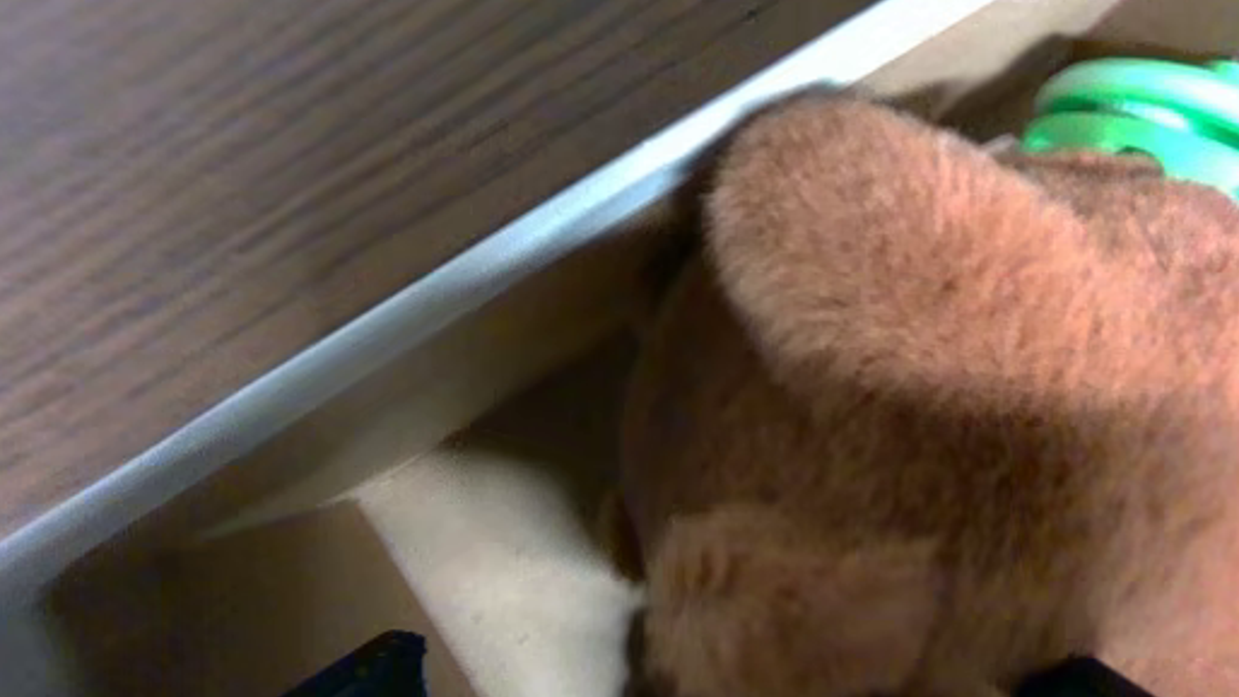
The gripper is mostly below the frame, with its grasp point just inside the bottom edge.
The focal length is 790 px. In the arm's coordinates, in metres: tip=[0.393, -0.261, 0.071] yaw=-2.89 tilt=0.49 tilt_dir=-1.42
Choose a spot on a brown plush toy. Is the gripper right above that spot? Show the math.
Brown plush toy: pixel (987, 423)
Going straight down, the gripper lands at: (700, 676)
Gap right in the picture ≈ 0.028 m
Gap up in the picture ≈ 0.031 m
Picture right, in the arm's axes = (cos(yaw), sin(yaw)) = (cos(-2.89), sin(-2.89)) = (-0.969, -0.249)
Picture up, in the arm's axes = (-sin(yaw), cos(yaw)) = (0.249, -0.969)
Move = gap right × picture right + gap up × picture up = 0.028 × (-0.969, -0.249) + 0.031 × (0.249, -0.969) = (-0.019, -0.037) m
Target = tip + move = (0.393, -0.261) + (-0.019, -0.037) = (0.374, -0.298) m
Distance to move = √((-0.019)² + (-0.037)²) = 0.042 m
Lined up (within 0.02 m)? 0.042 ≥ 0.02, so no
